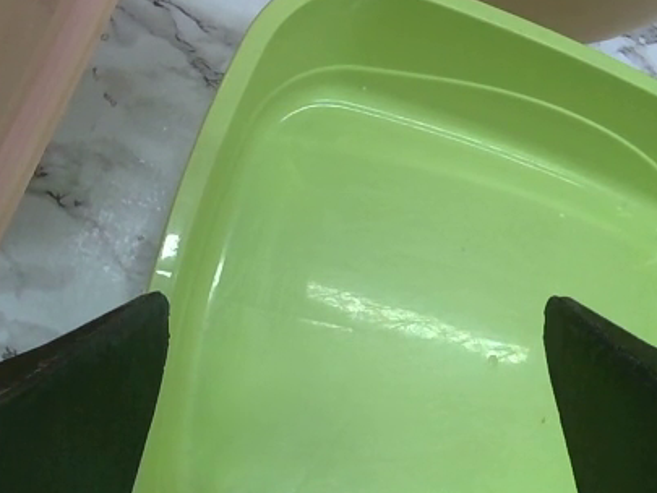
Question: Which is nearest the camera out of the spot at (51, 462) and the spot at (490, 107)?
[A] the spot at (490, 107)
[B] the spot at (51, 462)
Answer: [B] the spot at (51, 462)

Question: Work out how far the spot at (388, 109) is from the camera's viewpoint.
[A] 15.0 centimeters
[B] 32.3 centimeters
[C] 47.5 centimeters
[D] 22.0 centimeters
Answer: [B] 32.3 centimeters

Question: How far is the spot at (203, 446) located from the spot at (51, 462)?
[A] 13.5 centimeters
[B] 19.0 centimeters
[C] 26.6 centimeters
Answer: [B] 19.0 centimeters

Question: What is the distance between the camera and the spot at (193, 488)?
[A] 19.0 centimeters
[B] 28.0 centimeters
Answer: [B] 28.0 centimeters

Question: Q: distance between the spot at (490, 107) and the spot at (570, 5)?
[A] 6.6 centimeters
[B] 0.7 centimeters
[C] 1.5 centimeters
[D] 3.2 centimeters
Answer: [A] 6.6 centimeters

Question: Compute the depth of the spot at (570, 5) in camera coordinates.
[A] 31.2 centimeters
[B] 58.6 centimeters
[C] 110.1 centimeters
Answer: [A] 31.2 centimeters

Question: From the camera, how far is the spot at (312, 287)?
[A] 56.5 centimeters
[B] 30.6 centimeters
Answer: [B] 30.6 centimeters

